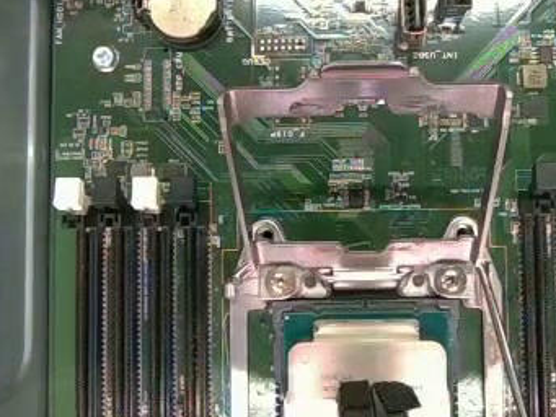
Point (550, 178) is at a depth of 0.159 meters.
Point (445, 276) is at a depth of 0.174 meters.
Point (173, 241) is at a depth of 0.187 meters.
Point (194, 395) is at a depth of 0.187 meters.
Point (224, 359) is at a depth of 0.186 meters.
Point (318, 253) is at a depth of 0.181 meters.
